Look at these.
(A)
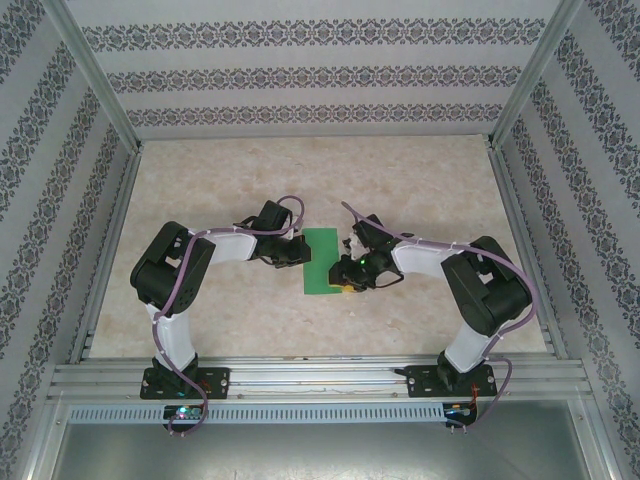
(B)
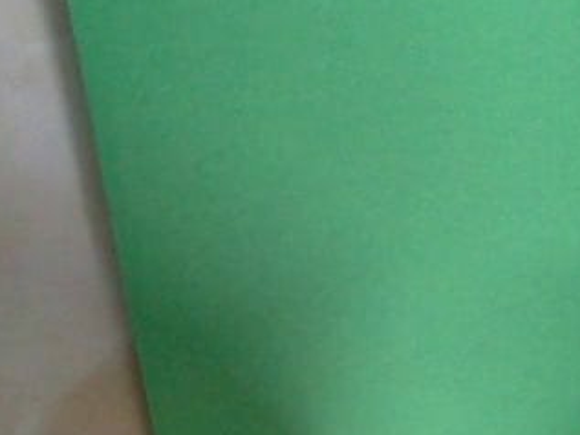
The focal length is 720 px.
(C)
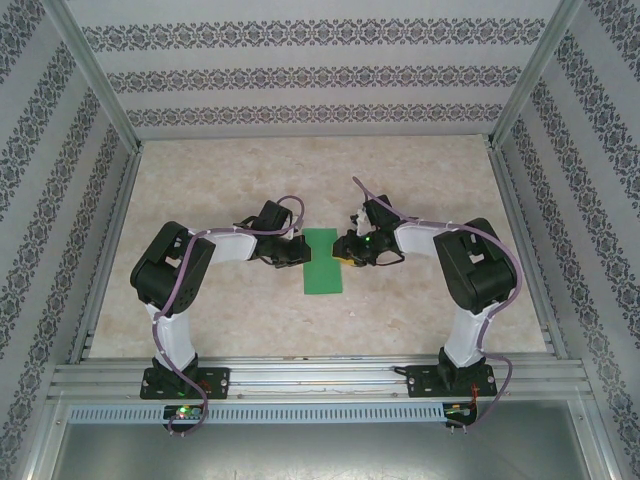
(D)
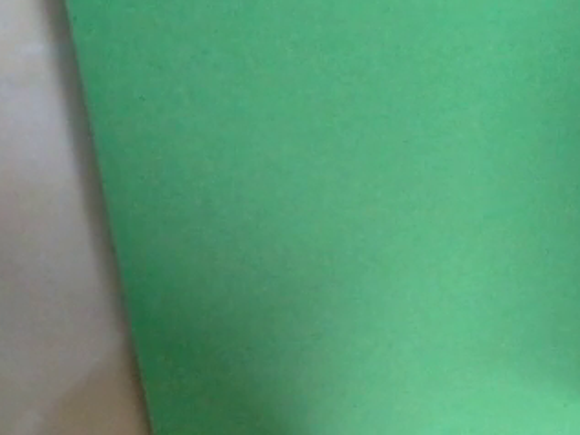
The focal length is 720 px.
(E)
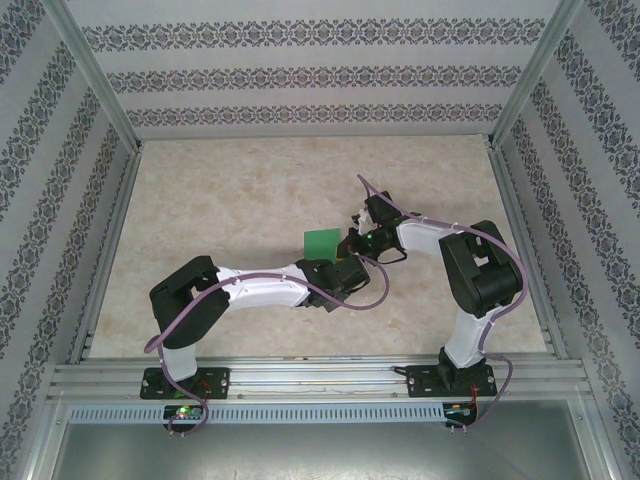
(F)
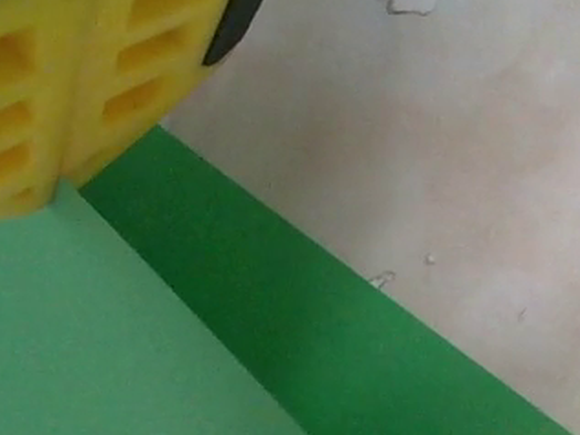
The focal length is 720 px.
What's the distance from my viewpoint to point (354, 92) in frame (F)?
About 12cm.
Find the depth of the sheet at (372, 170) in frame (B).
Maybe 9cm.
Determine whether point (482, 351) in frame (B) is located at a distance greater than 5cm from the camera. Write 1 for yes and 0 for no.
1
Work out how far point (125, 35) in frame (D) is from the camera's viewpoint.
Maybe 7cm.
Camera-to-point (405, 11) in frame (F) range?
Roughly 12cm from the viewpoint.
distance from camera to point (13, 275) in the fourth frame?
That's 7cm.
